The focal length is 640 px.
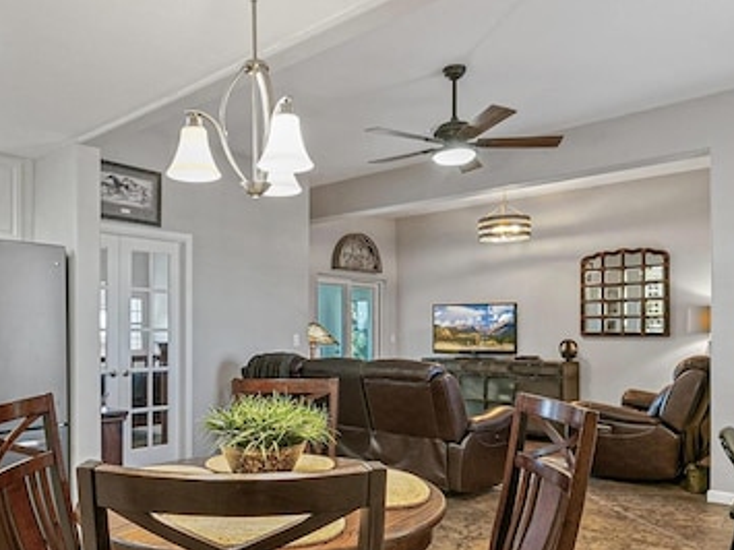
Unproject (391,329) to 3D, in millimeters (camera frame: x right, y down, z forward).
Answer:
(328, 828, 9515)

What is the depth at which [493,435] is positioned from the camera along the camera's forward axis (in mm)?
4626

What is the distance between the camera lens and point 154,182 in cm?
496

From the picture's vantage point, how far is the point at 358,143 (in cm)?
580

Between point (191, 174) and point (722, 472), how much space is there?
4.33m

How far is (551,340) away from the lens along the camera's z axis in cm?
843

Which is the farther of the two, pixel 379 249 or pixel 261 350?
pixel 379 249

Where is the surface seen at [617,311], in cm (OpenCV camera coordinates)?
(286, 46, 796)

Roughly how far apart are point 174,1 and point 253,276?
3500 mm

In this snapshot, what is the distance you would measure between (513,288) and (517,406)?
6.95 m

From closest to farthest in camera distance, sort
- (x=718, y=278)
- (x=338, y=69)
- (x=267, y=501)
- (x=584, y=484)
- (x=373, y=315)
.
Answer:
(x=267, y=501)
(x=584, y=484)
(x=338, y=69)
(x=718, y=278)
(x=373, y=315)

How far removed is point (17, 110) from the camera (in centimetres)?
322

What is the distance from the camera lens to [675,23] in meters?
3.83

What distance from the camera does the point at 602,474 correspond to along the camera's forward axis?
5.58 m

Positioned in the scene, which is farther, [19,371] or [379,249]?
[379,249]

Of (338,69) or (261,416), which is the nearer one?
(261,416)

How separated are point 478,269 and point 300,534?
829 centimetres

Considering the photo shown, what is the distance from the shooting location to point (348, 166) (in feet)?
21.5

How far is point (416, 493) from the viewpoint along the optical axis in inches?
72.6

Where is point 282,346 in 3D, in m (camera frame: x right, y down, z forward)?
(-0.81, 0.67, 5.91)

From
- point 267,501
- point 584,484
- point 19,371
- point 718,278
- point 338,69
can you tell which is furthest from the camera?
point 718,278

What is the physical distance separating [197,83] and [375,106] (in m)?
2.02

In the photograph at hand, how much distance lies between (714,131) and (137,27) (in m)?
4.09
